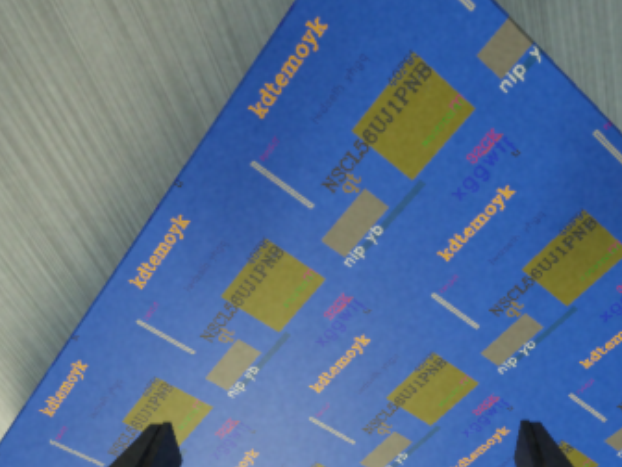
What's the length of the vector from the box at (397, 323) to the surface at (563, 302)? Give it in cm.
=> 4.8 centimeters
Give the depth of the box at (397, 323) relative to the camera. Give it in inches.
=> 6.0 inches
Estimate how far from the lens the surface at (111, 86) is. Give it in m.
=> 0.180 meters
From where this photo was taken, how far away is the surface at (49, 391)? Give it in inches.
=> 6.9 inches
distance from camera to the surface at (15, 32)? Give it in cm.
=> 17.7 centimeters
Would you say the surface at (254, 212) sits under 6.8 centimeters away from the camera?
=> no
